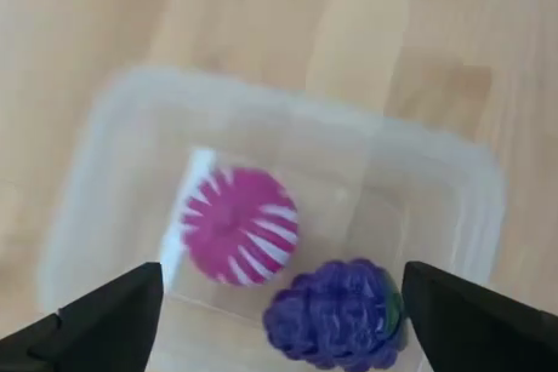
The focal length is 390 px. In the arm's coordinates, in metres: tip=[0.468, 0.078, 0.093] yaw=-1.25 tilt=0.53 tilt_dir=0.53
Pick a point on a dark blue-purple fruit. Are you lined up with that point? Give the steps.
Dark blue-purple fruit: at (334, 318)
Where the gripper would land: (293, 282)
Error right in the image ≈ 0.016 m
Error up in the image ≈ -0.015 m
Image right, in the arm's axes = (cos(yaw), sin(yaw)) = (cos(-1.25), sin(-1.25)) = (0.315, -0.949)
Image up, in the arm's axes = (-sin(yaw), cos(yaw)) = (0.949, 0.315)
Move = error right * image right + error up * image up = 0.016 * (0.315, -0.949) + (-0.015) * (0.949, 0.315) = (-0.009, -0.020) m
New position = tip + move = (0.468, 0.078) + (-0.009, -0.020) = (0.459, 0.058) m
Length of the move = sqrt((-0.009)^2 + (-0.020)^2) = 0.022 m
Lined up (within 0.02 m)? 0.022 >= 0.02, so no
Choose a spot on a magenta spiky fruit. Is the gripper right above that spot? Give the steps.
Magenta spiky fruit: at (239, 227)
Where the gripper would land: (293, 282)
Error right in the image ≈ -0.023 m
Error up in the image ≈ 0.023 m
Image right, in the arm's axes = (cos(yaw), sin(yaw)) = (cos(-1.25), sin(-1.25)) = (0.315, -0.949)
Image up, in the arm's axes = (-sin(yaw), cos(yaw)) = (0.949, 0.315)
Move = error right * image right + error up * image up = -0.023 * (0.315, -0.949) + 0.023 * (0.949, 0.315) = (0.015, 0.029) m
New position = tip + move = (0.468, 0.078) + (0.015, 0.029) = (0.483, 0.107) m
Length of the move = sqrt(0.015^2 + 0.029^2) = 0.033 m
Lined up (within 0.02 m)? 0.033 >= 0.02, so no
